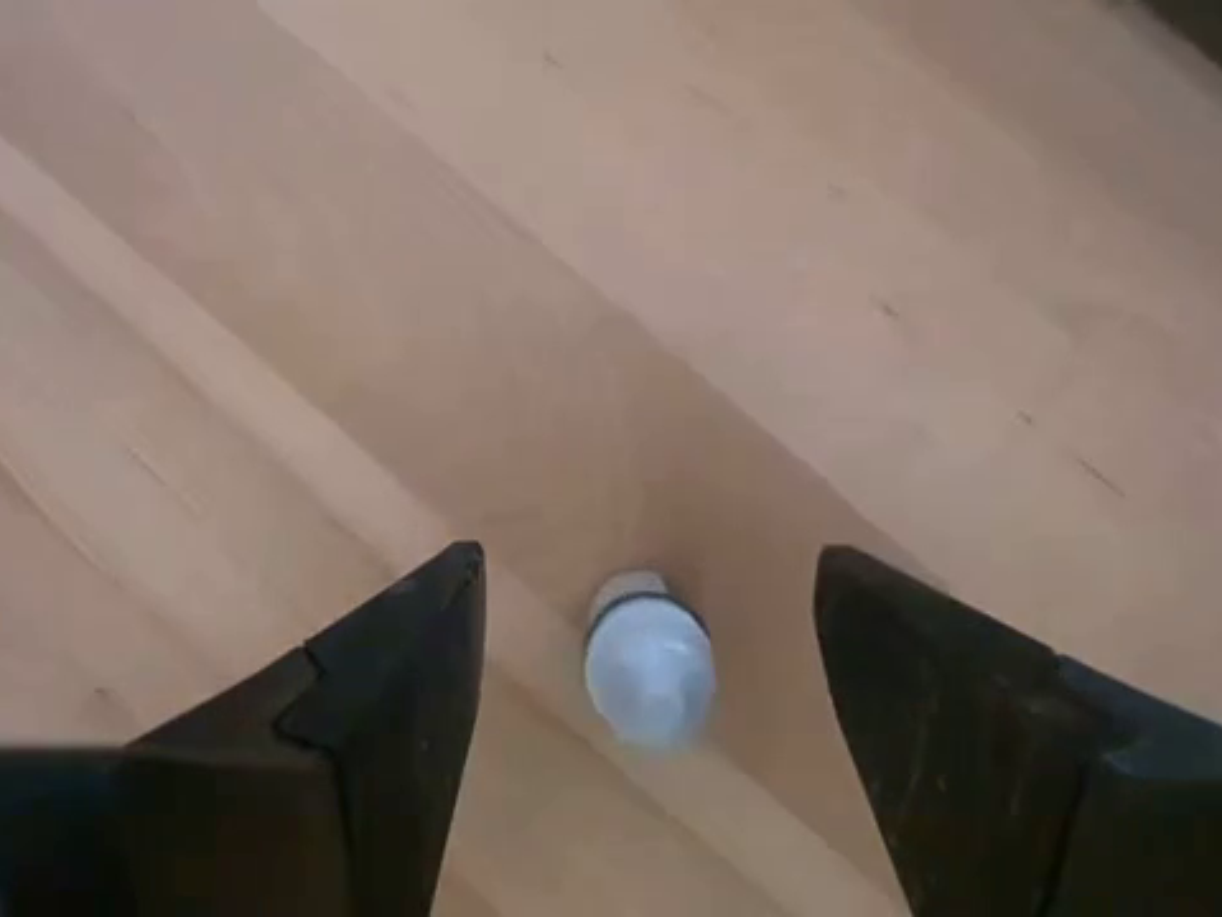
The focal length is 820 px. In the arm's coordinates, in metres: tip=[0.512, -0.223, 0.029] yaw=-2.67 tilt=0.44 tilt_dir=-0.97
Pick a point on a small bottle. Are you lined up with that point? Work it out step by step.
Small bottle: pixel (647, 658)
Where the gripper would land: (664, 600)
Gap right in the image ≈ -0.002 m
Gap up in the image ≈ -0.006 m
Image right, in the arm's axes = (cos(yaw), sin(yaw)) = (cos(-2.67), sin(-2.67)) = (-0.891, -0.454)
Image up, in the arm's axes = (-sin(yaw), cos(yaw)) = (0.454, -0.891)
Move = gap right · image right + gap up · image up = -0.002 · (-0.891, -0.454) + (-0.006) · (0.454, -0.891) = (-0.001, 0.006) m
New position = tip + move = (0.512, -0.223) + (-0.001, 0.006) = (0.511, -0.217) m
Length of the move = √((-0.001)² + 0.006²) = 0.006 m
Lined up (within 0.02 m)? 0.006 < 0.02, so yes
